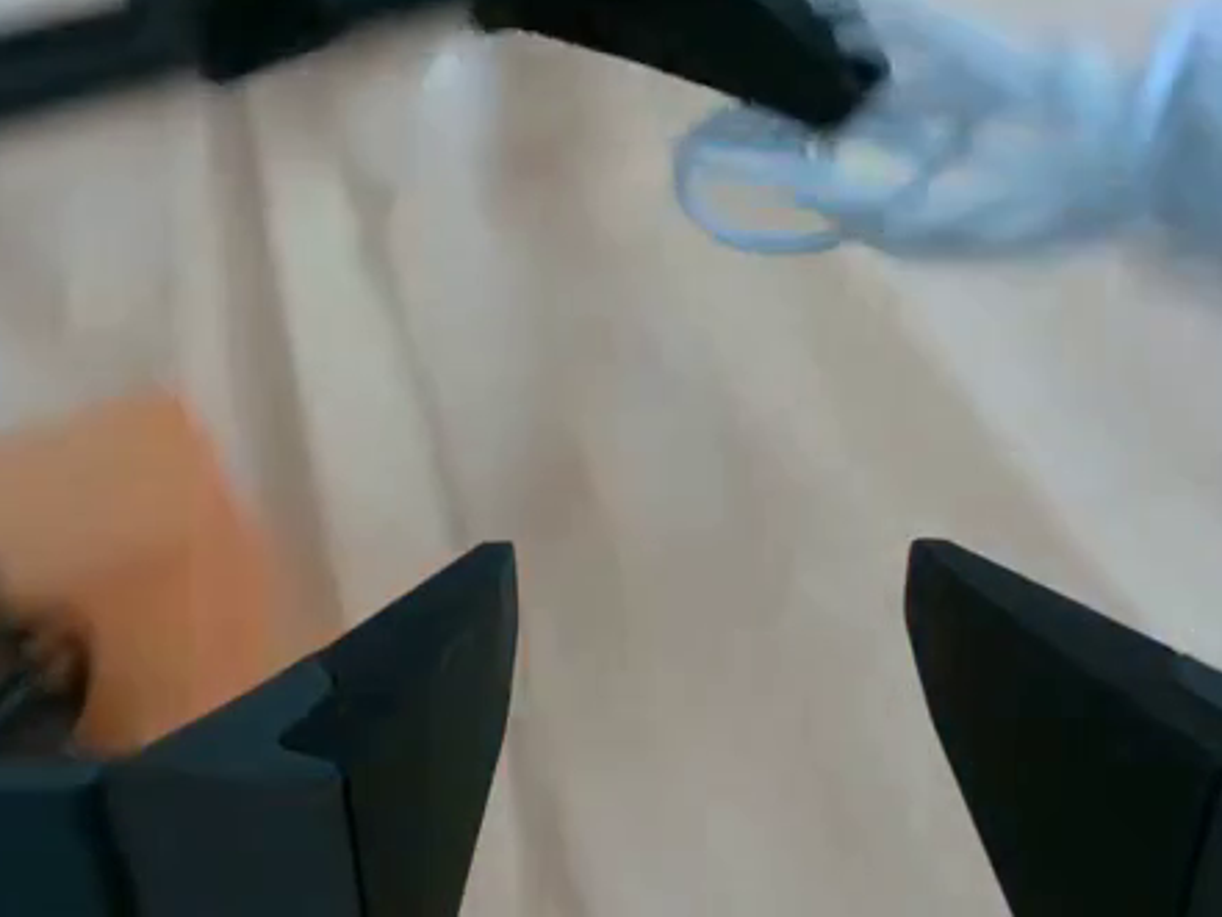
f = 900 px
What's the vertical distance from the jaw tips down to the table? 16.1 cm.
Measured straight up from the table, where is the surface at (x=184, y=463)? 3.9 cm.
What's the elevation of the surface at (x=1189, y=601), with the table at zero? 0.0 cm.
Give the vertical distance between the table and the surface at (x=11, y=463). 5.3 cm.
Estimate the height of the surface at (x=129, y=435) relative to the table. 5.2 cm.
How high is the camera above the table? 26.1 cm.
